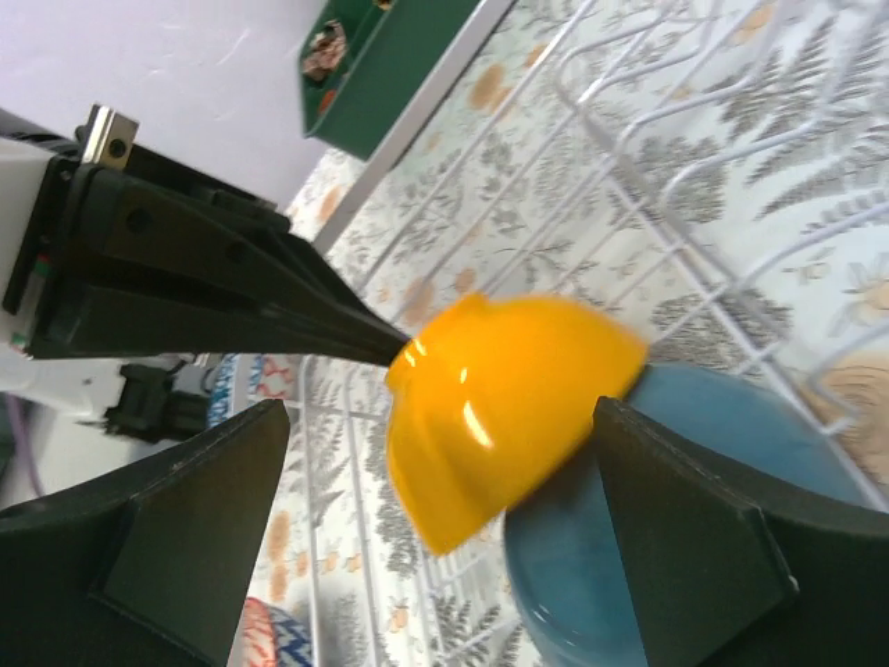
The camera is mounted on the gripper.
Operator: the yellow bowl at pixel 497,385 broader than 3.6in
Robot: No.
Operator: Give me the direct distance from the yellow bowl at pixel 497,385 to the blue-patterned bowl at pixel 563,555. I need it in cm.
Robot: Roughly 5.6cm.
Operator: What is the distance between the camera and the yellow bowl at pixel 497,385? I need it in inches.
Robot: Roughly 6.3in.
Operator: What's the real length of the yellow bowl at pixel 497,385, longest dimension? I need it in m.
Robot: Roughly 0.086m.
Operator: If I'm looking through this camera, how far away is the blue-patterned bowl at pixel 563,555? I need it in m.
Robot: Roughly 0.165m.
